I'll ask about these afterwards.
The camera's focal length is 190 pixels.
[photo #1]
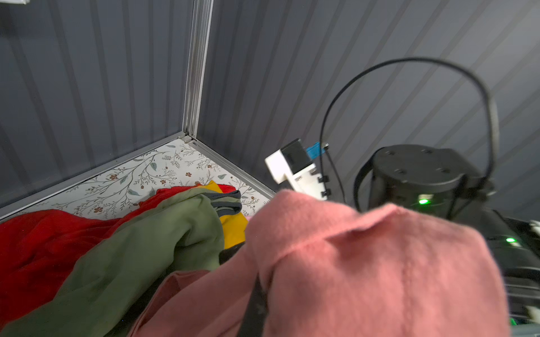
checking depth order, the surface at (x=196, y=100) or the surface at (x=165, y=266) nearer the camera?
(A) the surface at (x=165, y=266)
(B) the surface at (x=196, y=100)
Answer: A
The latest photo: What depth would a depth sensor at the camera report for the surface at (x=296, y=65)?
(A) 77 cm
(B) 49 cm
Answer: B
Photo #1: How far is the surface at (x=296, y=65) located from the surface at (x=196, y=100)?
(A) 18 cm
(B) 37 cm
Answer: B
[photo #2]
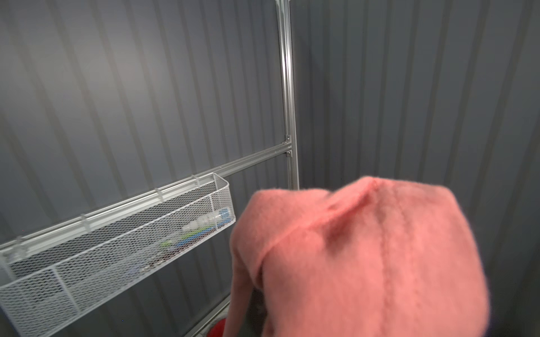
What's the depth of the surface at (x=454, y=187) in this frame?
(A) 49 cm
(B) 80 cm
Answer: A
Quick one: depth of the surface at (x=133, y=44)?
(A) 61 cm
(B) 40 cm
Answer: B
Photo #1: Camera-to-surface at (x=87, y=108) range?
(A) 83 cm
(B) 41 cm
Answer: B
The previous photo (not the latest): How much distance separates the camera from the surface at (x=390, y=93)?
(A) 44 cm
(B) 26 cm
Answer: A
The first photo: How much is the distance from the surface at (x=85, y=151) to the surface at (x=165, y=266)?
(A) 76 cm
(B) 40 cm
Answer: B
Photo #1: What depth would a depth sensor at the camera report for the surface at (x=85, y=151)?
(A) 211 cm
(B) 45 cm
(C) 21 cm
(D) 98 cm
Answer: B
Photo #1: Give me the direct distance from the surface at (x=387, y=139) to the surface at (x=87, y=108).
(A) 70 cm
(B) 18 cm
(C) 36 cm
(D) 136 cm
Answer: A
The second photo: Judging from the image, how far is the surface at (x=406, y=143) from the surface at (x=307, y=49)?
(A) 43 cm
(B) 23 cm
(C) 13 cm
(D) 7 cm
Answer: A
